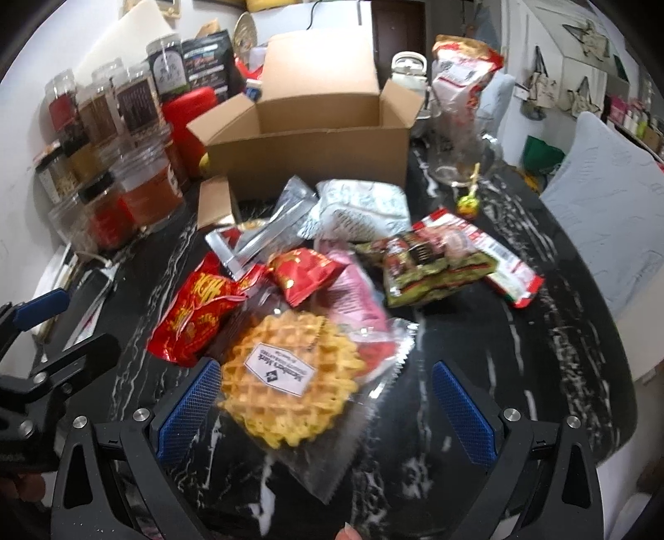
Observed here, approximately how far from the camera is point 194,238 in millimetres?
272

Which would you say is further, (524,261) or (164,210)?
(164,210)

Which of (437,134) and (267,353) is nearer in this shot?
(267,353)

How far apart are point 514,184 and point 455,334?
330mm

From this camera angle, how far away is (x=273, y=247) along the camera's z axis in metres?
0.21

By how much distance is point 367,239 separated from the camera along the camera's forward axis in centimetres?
22.0

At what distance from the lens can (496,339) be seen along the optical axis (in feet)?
0.54

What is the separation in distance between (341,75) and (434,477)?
0.58 meters

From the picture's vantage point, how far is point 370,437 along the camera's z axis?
0.14m

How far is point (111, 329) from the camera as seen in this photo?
19.5 centimetres

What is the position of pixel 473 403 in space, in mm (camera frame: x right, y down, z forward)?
(52, 42, 72)

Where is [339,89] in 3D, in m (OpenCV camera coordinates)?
(0.024, -0.360, 0.374)

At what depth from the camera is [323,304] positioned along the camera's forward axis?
0.613ft

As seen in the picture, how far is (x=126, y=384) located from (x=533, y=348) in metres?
0.35

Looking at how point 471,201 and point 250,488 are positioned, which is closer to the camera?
point 250,488

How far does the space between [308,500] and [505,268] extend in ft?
0.79

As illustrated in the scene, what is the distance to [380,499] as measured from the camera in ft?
0.35

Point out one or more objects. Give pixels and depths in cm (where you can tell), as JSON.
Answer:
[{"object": "glass mug", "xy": [461, 153]}, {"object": "white packet", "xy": [361, 207], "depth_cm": 21.6}, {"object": "green packet", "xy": [431, 266], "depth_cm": 16.8}, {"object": "wrapped waffle", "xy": [290, 374], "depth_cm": 13.2}, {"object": "lollipop", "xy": [466, 204], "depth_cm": 24.0}, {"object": "cushioned chair", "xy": [601, 199]}]
